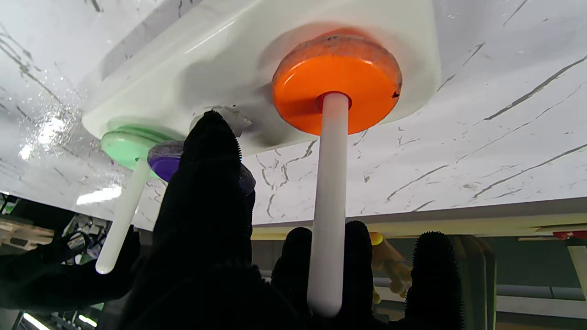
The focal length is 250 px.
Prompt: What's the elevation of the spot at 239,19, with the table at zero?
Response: 1.4 inches.

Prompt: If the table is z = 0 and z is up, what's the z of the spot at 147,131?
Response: 1.5 inches.

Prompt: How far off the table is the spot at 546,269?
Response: 1.2 inches.

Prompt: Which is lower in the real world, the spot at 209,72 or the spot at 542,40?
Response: The spot at 542,40.

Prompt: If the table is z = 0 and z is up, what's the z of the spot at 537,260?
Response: 0.6 inches.

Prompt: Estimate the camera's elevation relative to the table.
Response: 4.7 inches.

